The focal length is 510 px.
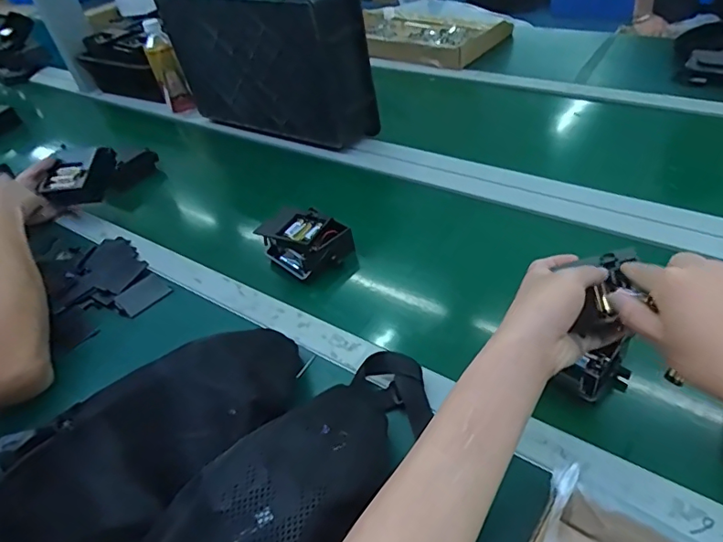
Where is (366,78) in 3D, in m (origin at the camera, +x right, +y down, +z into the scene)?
(0.012, -0.327, 0.855)

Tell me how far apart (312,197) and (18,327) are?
2.721ft

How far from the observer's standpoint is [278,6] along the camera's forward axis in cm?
77.1

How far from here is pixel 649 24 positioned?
5.090 feet

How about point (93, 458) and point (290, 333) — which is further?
point (290, 333)

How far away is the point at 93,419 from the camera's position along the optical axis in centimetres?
47.8

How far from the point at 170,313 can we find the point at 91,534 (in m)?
0.30

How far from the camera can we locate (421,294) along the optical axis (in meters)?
1.39

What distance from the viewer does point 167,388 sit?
19.25 inches

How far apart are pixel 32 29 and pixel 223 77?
1.06 m

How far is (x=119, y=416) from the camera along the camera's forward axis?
1.557ft

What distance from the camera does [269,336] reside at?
21.96 inches

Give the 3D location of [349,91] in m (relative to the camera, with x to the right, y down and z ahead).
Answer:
(-0.017, -0.297, 0.841)

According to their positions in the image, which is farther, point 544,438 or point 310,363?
point 310,363

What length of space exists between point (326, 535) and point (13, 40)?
192.6 centimetres

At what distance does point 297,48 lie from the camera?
2.660 ft

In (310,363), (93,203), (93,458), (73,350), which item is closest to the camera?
(93,458)

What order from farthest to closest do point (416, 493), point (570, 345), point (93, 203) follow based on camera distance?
point (93, 203)
point (570, 345)
point (416, 493)

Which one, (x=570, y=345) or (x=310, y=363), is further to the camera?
(x=310, y=363)

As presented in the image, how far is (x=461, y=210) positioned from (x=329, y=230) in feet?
2.09

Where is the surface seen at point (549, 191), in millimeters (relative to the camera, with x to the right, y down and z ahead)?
(275, -116, 717)

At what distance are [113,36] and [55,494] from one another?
113.6 centimetres

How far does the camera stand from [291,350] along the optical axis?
1.836ft
